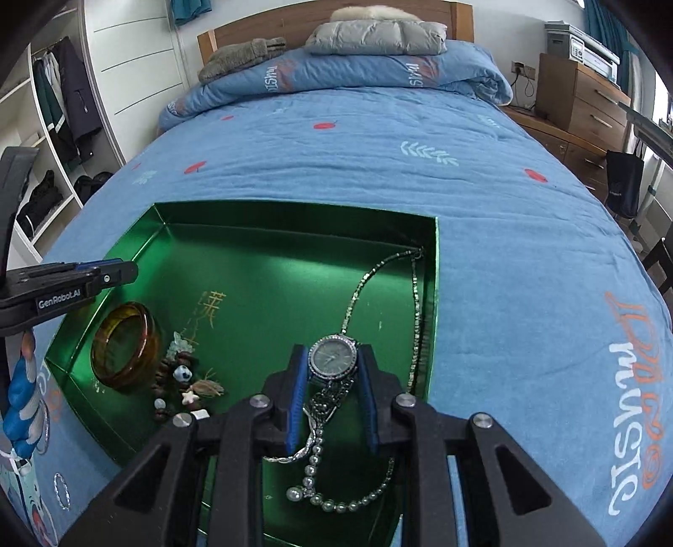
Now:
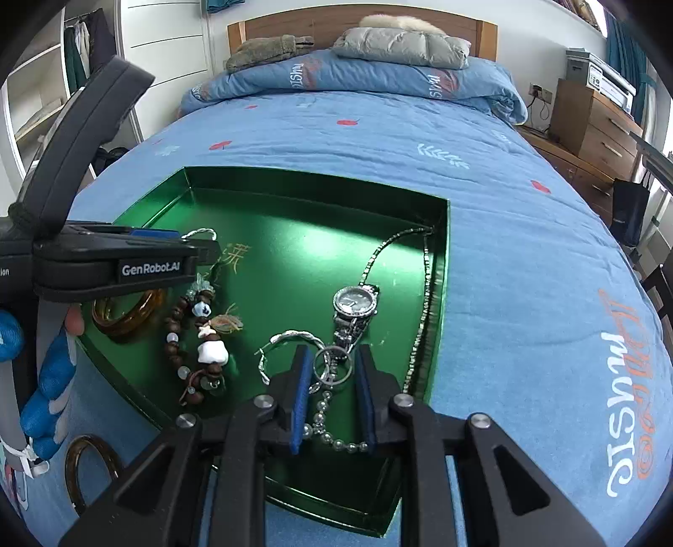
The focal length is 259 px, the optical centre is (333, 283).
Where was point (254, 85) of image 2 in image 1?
[229, 94]
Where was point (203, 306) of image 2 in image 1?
[183, 370]
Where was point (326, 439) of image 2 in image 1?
[316, 501]
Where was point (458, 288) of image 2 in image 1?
[451, 322]
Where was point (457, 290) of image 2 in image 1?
[451, 325]
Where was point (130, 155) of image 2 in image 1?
[110, 184]
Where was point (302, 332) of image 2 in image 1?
hidden
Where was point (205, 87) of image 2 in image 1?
[181, 101]
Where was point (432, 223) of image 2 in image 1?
[420, 243]
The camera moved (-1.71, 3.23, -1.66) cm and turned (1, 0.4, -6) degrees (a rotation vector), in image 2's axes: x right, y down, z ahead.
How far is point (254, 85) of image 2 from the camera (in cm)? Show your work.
Same point in image 1: (229, 94)
Lens distortion: too large to triangulate
Estimated depth ≈ 84.8 cm
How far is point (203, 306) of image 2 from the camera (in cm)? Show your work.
Same point in image 1: (183, 370)
Lens distortion: too large to triangulate
Estimated depth ≈ 14.9 cm
